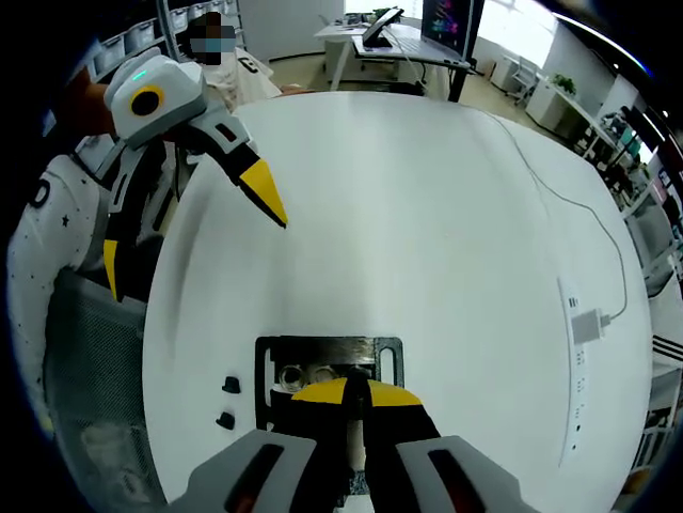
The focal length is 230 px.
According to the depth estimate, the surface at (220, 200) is 10.4 inches from the camera.
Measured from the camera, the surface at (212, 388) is 6.9 inches away.
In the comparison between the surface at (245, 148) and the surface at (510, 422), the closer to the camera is the surface at (245, 148).
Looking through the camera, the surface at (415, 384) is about 7.3 inches away.
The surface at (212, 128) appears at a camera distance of 4.6 inches.
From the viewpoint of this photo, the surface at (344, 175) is 10.9 inches away.
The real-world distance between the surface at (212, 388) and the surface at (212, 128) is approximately 9.2 inches.
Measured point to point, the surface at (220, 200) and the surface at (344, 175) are 6.8 inches apart.
